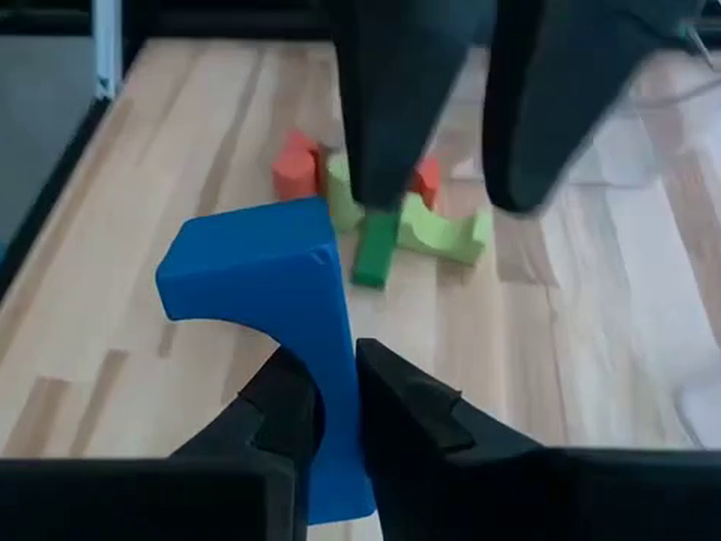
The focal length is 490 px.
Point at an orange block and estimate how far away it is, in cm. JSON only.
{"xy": [292, 167], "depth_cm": 33.9}
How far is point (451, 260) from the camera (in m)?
0.359
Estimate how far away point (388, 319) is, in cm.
33.6
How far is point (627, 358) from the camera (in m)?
0.308
